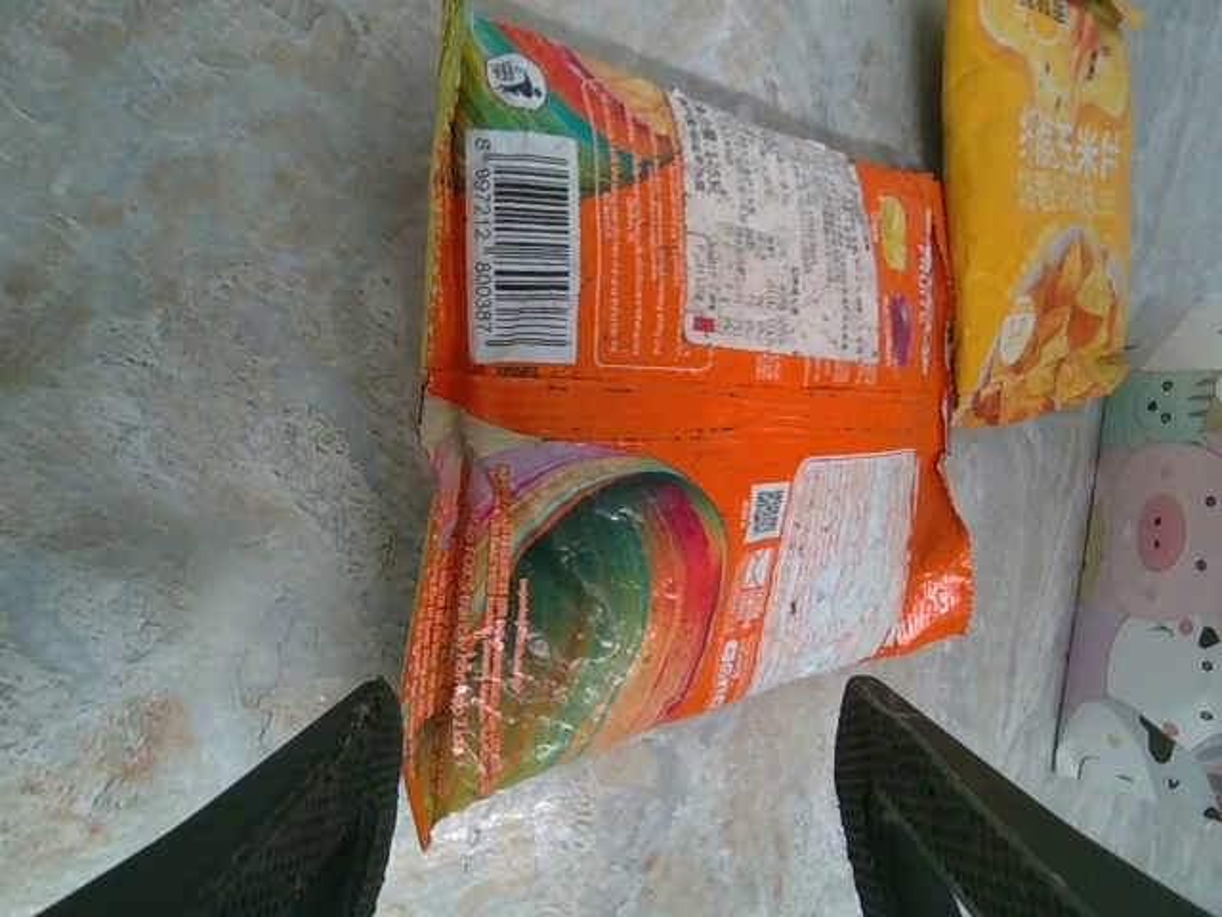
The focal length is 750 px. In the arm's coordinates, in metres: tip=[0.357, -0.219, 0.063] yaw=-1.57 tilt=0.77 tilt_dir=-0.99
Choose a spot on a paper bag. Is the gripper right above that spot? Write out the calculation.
Paper bag: at (1146, 631)
Spot straight below the gripper: (483, 649)
Error right in the image: about 0.278 m
Error up in the image: about -0.050 m (measured parallel to the ground, though from here the point appears above the landing spot)
Image right, in the arm's axes = (cos(yaw), sin(yaw)) = (cos(-1.57), sin(-1.57)) = (0.001, -1.000)
Image up, in the arm's axes = (-sin(yaw), cos(yaw)) = (1.000, 0.001)
Move = error right * image right + error up * image up = 0.278 * (0.001, -1.000) + (-0.050) * (1.000, 0.001) = (-0.050, -0.278) m
New position = tip + move = (0.357, -0.219) + (-0.050, -0.278) = (0.307, -0.497) m
Distance to move = sqrt((-0.050)^2 + (-0.278)^2) = 0.282 m
Lined up (within 0.02 m)? 0.282 >= 0.02, so no
